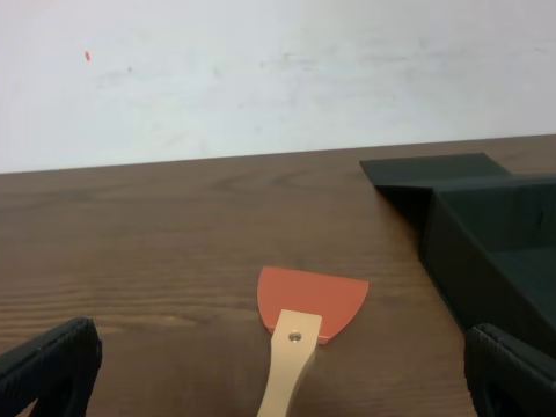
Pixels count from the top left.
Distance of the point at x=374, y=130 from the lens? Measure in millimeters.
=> 595 mm
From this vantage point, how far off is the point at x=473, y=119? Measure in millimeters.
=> 600 mm
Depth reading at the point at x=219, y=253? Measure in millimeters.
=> 402 mm
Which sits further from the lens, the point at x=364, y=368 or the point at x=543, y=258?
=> the point at x=543, y=258
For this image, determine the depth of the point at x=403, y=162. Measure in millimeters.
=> 556 mm
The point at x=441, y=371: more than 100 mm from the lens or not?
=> yes
